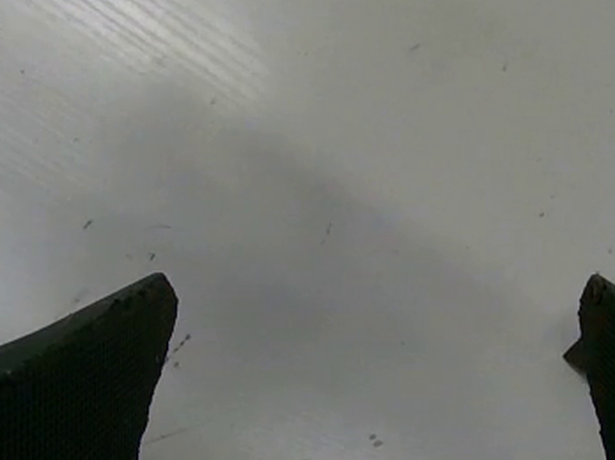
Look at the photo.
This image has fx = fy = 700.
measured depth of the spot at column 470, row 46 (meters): 0.349
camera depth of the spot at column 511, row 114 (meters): 0.360
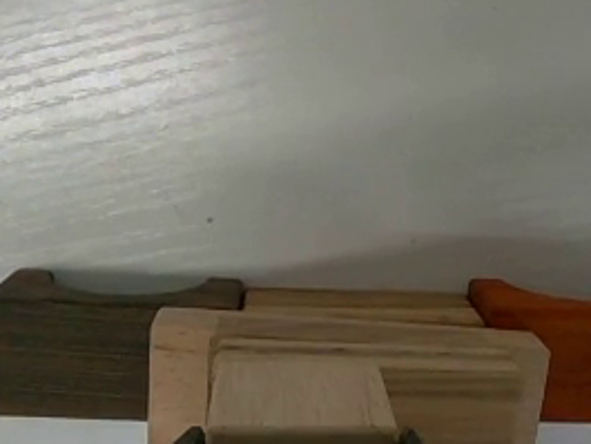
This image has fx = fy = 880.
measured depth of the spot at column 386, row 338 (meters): 0.180
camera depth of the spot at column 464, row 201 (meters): 0.231
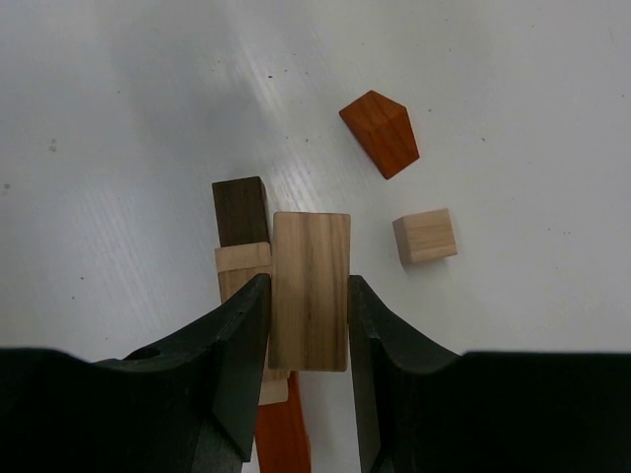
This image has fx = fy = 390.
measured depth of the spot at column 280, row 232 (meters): 0.147
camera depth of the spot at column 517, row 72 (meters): 0.278
